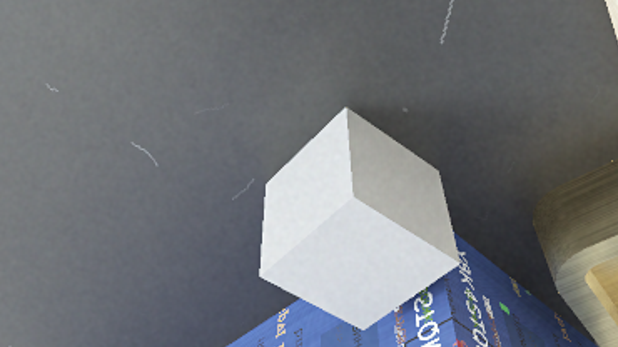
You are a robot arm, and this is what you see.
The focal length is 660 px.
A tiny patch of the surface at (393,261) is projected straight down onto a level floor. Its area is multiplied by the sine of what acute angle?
about 90°
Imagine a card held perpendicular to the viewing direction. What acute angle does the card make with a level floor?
about 41°
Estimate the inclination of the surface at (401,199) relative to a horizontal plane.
about 90°
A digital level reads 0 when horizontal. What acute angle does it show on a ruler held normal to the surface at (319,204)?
about 0°
